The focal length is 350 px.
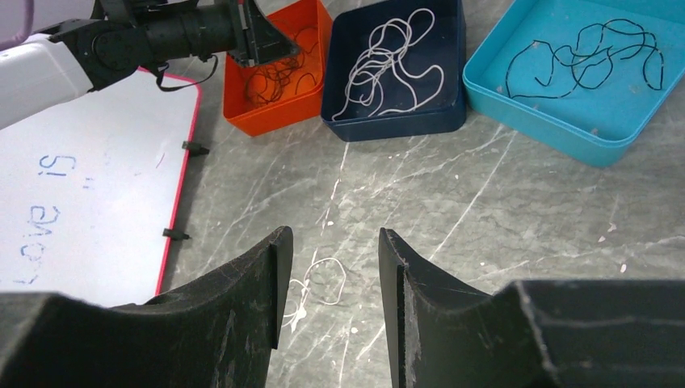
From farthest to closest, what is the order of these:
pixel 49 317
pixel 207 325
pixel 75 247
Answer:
1. pixel 75 247
2. pixel 207 325
3. pixel 49 317

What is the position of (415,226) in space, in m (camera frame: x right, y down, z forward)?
(0.083, 0.043, 0.434)

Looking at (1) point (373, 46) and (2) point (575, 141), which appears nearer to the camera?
(2) point (575, 141)

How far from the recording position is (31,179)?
1.760 ft

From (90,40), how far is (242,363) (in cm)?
40.4

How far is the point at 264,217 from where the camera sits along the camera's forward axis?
1.755 ft

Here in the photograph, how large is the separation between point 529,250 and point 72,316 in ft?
1.340

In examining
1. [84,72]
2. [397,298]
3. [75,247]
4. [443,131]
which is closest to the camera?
[397,298]

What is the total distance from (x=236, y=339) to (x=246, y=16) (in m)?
0.450

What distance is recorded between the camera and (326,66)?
0.494 metres

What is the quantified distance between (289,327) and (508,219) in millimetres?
307

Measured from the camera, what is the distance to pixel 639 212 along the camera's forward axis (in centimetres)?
34.4

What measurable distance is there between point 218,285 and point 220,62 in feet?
2.314

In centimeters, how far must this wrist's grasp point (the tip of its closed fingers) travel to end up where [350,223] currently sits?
32.4

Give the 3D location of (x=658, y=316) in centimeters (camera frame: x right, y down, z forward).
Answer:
(2.9, 1.1, 3.2)

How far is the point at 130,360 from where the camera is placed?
0.148 feet

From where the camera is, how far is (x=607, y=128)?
375 millimetres

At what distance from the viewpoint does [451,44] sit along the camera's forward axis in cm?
48.4

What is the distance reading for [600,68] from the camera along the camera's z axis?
15.58 inches

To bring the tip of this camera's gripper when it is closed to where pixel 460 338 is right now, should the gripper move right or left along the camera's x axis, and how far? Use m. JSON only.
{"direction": "right", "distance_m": 0.021}

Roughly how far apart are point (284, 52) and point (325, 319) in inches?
14.75

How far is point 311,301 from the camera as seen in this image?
0.462 meters

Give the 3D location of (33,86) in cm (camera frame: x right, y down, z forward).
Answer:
(-29.5, -9.8, 32.4)

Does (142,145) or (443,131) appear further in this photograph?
(142,145)

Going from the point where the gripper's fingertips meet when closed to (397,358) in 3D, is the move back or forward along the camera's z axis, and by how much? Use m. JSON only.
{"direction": "back", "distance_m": 0.052}

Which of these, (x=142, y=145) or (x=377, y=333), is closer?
(x=377, y=333)

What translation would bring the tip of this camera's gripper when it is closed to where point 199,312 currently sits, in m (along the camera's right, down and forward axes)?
(-0.021, 0.003, -0.087)
